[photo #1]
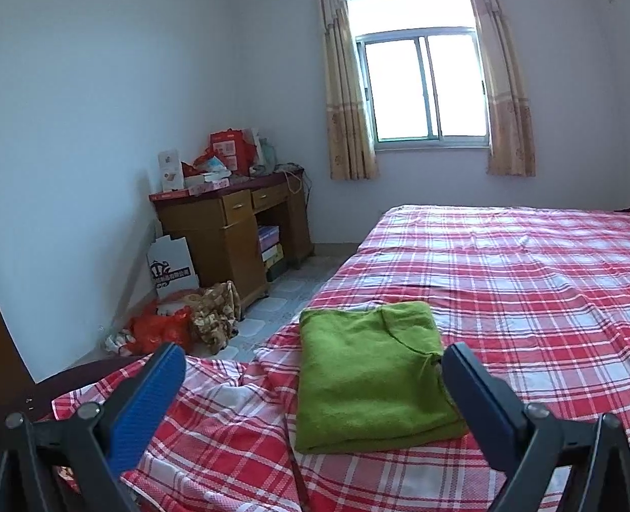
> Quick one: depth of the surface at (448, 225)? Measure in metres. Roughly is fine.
1.1
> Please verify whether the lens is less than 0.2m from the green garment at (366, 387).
no
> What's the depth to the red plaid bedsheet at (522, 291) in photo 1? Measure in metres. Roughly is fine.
0.6
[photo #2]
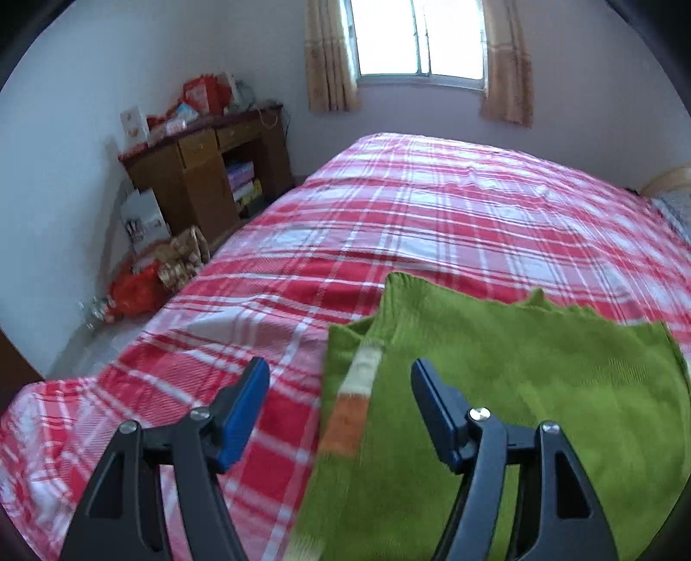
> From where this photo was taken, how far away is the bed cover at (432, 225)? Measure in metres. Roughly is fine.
0.3
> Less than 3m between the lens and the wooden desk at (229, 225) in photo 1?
yes
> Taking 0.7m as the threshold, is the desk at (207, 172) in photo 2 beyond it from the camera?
yes
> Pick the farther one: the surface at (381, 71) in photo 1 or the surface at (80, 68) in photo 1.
surface at (381, 71) in photo 1
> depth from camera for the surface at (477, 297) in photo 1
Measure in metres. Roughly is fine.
0.6
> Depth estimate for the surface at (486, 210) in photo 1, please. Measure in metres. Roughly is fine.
1.3
